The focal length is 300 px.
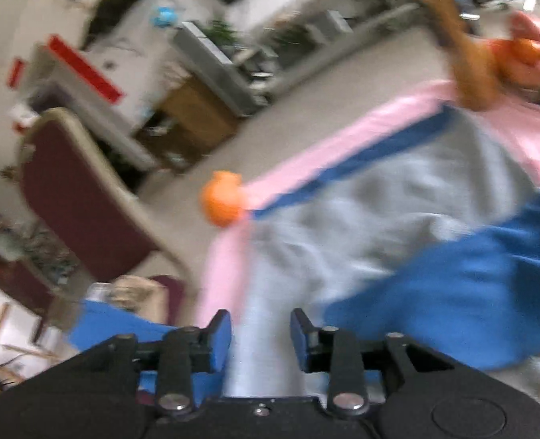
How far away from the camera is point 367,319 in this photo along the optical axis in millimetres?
261

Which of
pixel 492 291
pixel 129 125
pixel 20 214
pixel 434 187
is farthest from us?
pixel 20 214

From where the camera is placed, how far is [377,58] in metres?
1.653

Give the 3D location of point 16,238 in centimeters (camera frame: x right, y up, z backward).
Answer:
(-428.3, -20.7, -369.1)

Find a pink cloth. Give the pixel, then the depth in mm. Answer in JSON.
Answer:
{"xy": [225, 273], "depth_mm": 534}

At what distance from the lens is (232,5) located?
1.844 meters

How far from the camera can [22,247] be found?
147.40 inches

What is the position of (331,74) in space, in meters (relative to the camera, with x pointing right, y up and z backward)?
(0.443, 1.046, -1.930)

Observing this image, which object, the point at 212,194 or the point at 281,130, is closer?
the point at 212,194

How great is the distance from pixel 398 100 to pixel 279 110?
1674mm

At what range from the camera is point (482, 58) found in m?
0.308

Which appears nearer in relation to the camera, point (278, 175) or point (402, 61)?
point (278, 175)

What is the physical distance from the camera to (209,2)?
5.977 feet

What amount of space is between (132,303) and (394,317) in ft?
1.580

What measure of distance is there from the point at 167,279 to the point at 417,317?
0.492 metres

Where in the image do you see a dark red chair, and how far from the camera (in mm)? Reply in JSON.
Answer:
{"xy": [72, 201], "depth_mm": 582}

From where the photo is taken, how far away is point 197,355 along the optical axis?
8.5 centimetres

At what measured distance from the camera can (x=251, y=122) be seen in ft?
7.553

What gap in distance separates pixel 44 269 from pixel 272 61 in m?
4.645

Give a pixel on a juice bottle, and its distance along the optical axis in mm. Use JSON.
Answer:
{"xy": [456, 45], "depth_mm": 309}
